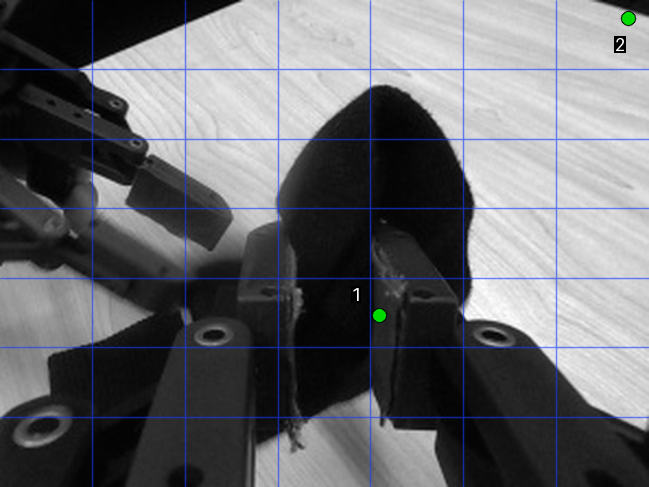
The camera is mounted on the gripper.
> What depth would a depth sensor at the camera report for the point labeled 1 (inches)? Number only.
3.2
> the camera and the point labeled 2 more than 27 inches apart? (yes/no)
No
